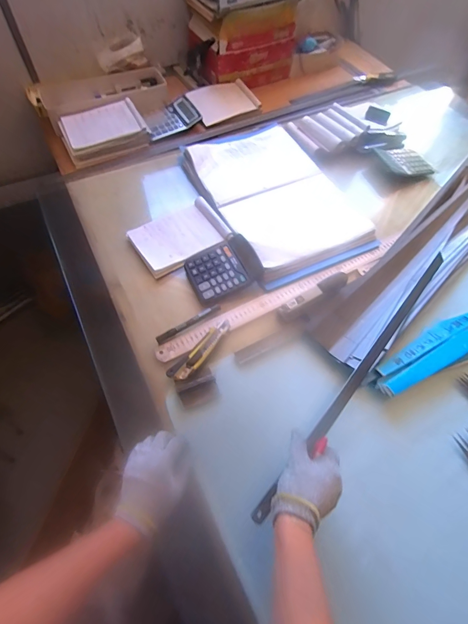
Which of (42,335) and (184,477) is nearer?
(184,477)

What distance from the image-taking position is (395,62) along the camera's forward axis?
5.608 feet

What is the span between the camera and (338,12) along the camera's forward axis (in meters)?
1.420

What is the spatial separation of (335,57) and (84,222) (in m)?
1.156

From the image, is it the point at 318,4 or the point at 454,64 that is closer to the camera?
the point at 318,4

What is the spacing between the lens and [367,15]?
1484 millimetres

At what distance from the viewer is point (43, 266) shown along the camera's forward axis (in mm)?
1552

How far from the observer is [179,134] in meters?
0.991

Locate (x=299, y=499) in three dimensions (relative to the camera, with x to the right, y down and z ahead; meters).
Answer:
(0.079, 0.227, 0.405)

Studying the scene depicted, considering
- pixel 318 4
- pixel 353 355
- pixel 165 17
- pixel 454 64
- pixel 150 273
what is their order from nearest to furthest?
1. pixel 353 355
2. pixel 150 273
3. pixel 165 17
4. pixel 318 4
5. pixel 454 64

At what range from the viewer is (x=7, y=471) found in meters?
1.409

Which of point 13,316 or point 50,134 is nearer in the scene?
point 50,134

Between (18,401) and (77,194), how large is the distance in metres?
1.083

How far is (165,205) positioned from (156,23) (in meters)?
0.769

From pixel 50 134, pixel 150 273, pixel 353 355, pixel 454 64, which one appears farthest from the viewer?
pixel 454 64

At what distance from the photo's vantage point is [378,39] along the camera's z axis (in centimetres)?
159.1

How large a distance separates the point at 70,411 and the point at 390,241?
57.21 inches

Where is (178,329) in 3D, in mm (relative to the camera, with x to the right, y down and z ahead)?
(-108, 33, 648)

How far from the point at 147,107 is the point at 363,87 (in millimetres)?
781

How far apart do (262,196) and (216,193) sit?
0.119m

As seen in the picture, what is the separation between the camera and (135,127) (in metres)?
0.949

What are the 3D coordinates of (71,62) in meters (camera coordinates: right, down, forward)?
(-0.519, -0.795, 1.071)

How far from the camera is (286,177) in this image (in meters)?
0.898
